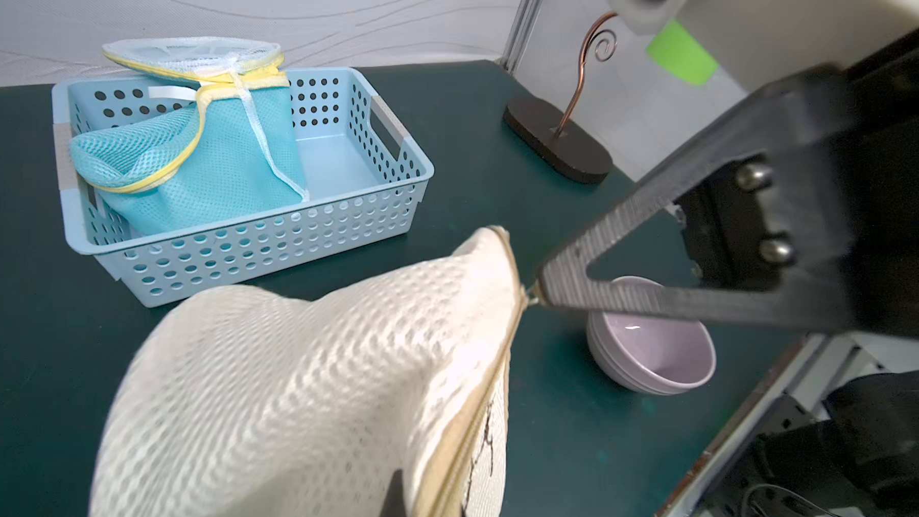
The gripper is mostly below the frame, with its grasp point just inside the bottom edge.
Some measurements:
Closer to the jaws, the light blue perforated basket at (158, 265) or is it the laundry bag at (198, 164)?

the light blue perforated basket

